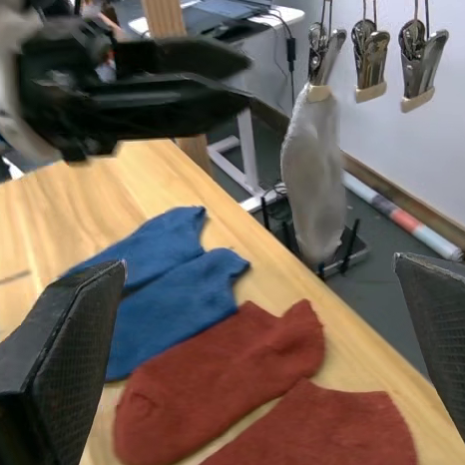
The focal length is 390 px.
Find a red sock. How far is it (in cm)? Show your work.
Position in the image: (187, 394)
Edge pixels: (115, 439), (317, 319)
Apparent span = sqrt((317 - 115)**2 + (439 - 319)**2) = 235 px
True span ~ 18.2 cm
Depth = focal length * true span / apparent span = 390 * 18.2 / 235 = 30.2 cm
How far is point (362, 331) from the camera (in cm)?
32.8
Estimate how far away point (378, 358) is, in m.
0.307
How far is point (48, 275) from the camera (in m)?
0.434
